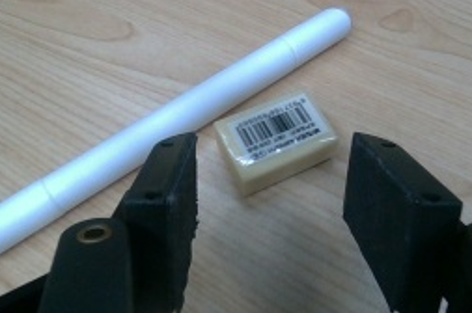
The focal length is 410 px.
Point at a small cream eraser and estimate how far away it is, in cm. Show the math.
Location: (275, 138)
Edges: (227, 160), (324, 117)
Apparent size = √((324 - 227)² + (160 - 117)²) = 106 px
Physical size ≈ 3.3 cm
Distance from the camera = focal length · physical size / apparent size = 410 · 3.3 / 106 = 12.8 cm
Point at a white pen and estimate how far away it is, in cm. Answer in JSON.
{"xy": [56, 192], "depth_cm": 11.8}
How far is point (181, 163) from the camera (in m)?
0.084
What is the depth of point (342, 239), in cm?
11.8
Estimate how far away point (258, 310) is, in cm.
11.0
